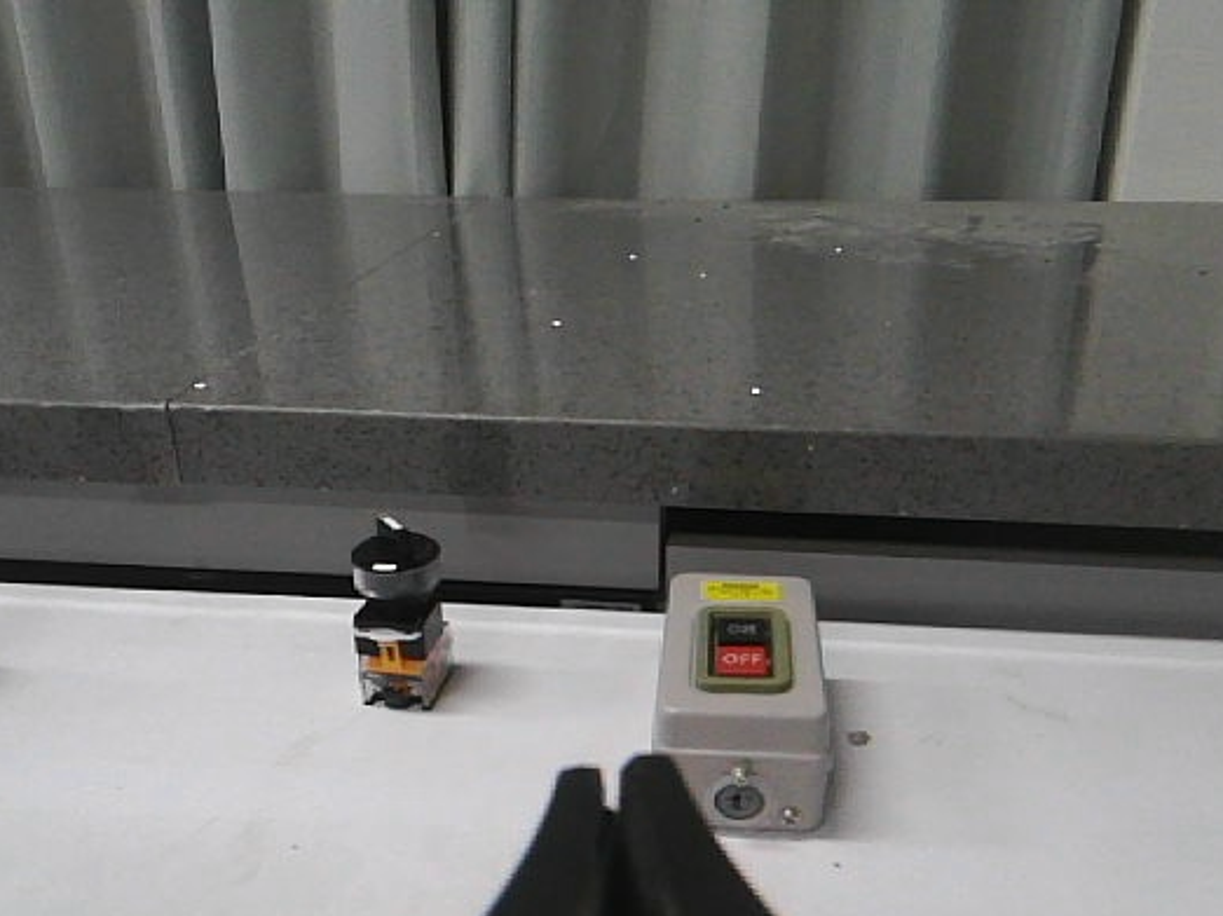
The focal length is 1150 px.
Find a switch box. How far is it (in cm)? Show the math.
Pixel: (741, 696)
Edges: (658, 700), (824, 705)
Apparent span = sqrt((824 - 658)^2 + (705 - 700)^2) = 166 px
Physical span ≈ 5.5 cm
Distance = focal length * physical span / apparent span = 1150 * 5.5 / 166 = 38.1 cm
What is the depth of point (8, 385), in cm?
54.7
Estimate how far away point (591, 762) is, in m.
0.436
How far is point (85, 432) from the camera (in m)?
0.527
